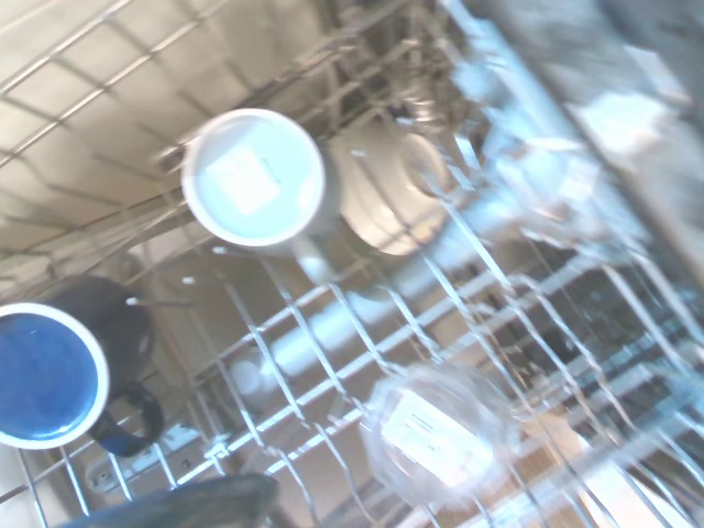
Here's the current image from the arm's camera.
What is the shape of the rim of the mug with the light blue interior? Round
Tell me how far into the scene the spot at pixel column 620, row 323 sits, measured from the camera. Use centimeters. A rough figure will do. roughly 42 cm
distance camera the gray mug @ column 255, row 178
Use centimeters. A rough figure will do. roughly 37 cm
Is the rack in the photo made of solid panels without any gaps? No, it is not.
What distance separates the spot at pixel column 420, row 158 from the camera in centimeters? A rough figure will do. roughly 45 cm
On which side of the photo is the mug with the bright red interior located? The mug on the left side of the photo has a deep blue interior, not a red one.
